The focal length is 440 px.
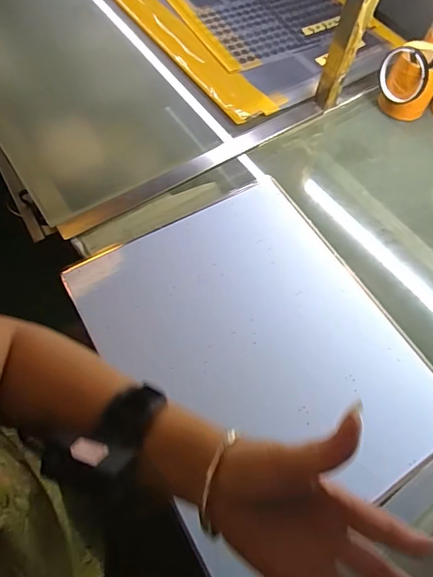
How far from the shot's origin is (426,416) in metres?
0.52

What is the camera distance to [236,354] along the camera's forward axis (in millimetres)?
547

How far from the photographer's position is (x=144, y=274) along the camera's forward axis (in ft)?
1.90

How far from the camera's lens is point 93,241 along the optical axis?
23.75 inches

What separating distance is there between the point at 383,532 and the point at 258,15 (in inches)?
34.19

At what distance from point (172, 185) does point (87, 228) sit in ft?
0.45

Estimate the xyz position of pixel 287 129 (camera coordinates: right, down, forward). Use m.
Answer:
(0.116, -0.264, 0.707)

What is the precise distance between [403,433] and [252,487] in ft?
0.94

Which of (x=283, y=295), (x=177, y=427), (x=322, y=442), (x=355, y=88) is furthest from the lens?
(x=355, y=88)

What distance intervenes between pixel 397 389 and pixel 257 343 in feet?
0.56

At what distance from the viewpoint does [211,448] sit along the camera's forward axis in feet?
1.06

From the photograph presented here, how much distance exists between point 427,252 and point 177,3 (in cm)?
64.1

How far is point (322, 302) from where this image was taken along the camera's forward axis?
1.928 feet

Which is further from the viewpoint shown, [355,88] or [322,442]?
[355,88]

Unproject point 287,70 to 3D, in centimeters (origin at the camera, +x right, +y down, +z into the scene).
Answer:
(12.8, -39.8, 76.8)

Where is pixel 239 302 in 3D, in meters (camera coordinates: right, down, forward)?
(0.029, 0.015, 0.575)

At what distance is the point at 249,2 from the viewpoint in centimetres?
82.8

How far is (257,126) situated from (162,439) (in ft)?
1.75

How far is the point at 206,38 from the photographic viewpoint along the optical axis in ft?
2.50

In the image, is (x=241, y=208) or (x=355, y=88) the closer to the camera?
(x=241, y=208)

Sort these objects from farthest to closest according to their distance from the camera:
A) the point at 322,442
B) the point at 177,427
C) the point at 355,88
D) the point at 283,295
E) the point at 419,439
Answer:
the point at 355,88, the point at 283,295, the point at 419,439, the point at 177,427, the point at 322,442

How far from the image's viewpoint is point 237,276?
23.25 inches

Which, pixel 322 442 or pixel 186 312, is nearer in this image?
pixel 322 442
